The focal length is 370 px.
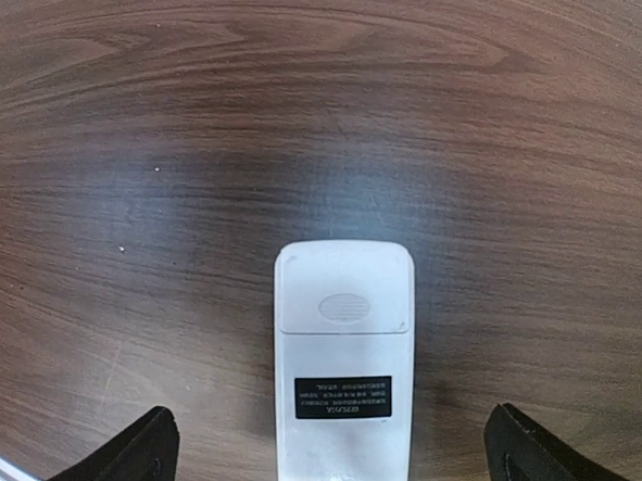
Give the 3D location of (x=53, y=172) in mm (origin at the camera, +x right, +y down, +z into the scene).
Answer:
(-153, -39, 170)

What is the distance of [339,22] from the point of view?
169 mm

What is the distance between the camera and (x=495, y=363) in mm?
146

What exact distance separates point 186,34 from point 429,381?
0.216 metres

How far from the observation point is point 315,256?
0.139 m

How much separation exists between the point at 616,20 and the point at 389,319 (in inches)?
9.95

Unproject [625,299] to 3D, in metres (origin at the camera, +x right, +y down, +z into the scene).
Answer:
(0.157, 0.031, 0.144)

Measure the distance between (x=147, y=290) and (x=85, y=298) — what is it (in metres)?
0.040

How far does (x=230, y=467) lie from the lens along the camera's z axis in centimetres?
14.7

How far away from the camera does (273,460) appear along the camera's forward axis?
147 millimetres

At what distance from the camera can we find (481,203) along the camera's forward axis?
0.154m

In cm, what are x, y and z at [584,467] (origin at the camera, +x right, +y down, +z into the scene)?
(5.4, 4.7, 5.2)

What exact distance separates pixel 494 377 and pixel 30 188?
0.878 feet

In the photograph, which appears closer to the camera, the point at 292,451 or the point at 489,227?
the point at 292,451

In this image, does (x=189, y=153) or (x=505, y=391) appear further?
(x=189, y=153)

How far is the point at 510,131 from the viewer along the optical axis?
157 millimetres

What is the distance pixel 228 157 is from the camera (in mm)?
164

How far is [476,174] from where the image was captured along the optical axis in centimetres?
15.6

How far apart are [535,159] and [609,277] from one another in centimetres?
7.3

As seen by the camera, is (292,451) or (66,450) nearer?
(292,451)

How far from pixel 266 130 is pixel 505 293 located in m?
0.131
